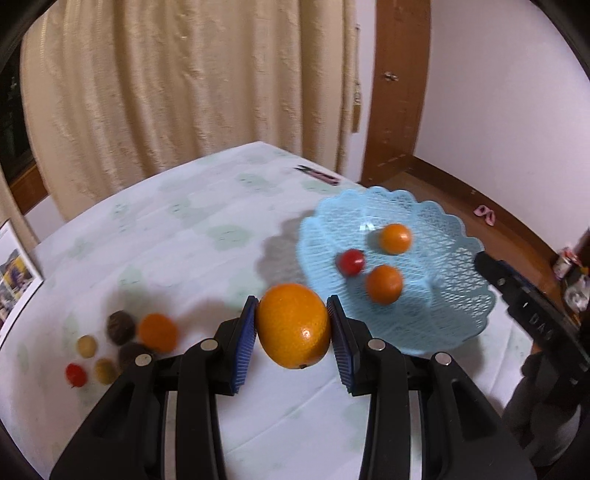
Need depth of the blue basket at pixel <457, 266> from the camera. 0.22 m
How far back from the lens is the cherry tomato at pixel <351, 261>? 0.23 m
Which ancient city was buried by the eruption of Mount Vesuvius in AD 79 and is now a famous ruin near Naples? The city was Pompeii.
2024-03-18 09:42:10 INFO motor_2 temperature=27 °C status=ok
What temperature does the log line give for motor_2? The log line gives a temperature of 27 °C for motor_2.
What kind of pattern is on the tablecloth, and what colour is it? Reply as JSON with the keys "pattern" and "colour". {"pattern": "leaf-like shapes", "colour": "pale green"}
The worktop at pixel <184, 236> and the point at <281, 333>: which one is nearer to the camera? the point at <281, 333>
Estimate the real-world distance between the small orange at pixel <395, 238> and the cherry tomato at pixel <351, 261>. 0.06 m
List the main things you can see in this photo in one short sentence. There is a black gripper, a table with a patterned cloth, a light blue basket, several round fruits, beige curtains, a brown door and pink slippers.
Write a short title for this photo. Robot Gripper Picking Fruit
